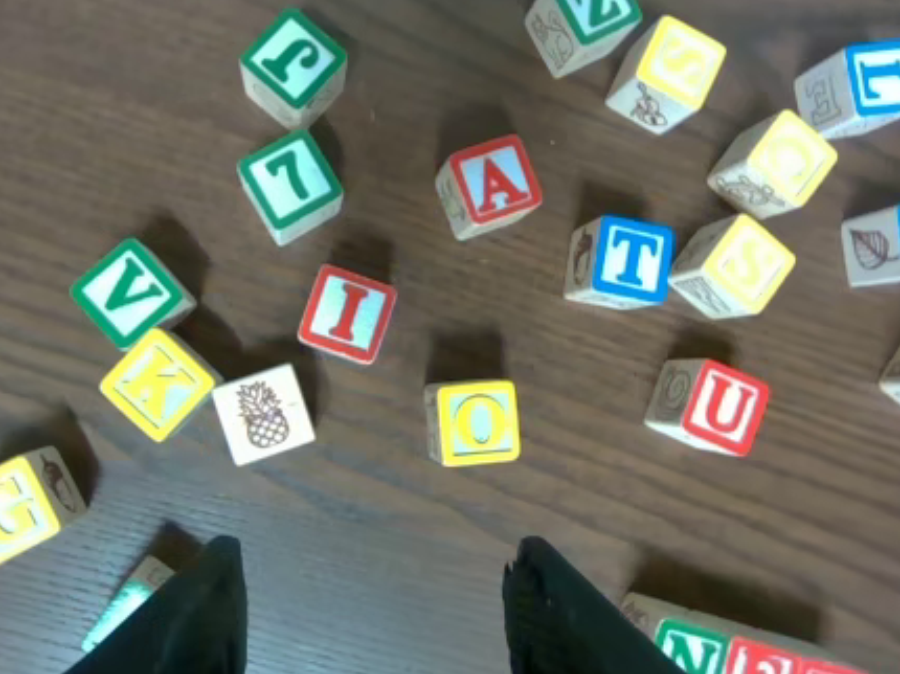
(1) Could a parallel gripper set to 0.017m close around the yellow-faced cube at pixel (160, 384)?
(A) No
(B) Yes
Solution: A
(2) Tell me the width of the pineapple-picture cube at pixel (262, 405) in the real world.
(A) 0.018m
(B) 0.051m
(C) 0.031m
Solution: C
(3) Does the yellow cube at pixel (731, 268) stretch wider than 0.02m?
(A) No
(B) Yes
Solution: B
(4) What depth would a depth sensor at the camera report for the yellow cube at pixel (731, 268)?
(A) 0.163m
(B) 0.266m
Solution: B
